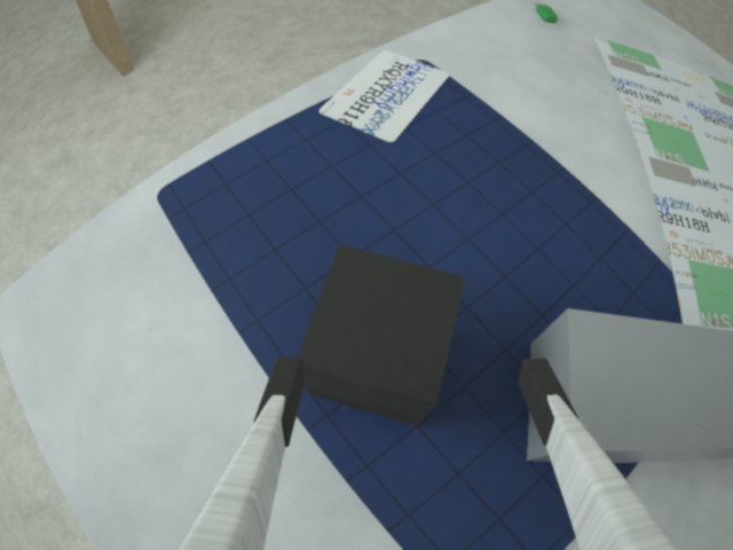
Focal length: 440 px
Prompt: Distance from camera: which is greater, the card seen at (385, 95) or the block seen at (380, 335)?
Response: the card

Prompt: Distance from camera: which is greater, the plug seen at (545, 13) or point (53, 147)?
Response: point (53, 147)

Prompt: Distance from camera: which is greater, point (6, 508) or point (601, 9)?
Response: point (6, 508)

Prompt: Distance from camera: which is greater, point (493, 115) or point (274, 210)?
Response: point (493, 115)

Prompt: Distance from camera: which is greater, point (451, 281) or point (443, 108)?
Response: point (443, 108)

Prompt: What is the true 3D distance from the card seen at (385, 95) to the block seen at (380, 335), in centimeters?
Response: roughly 18.8 cm

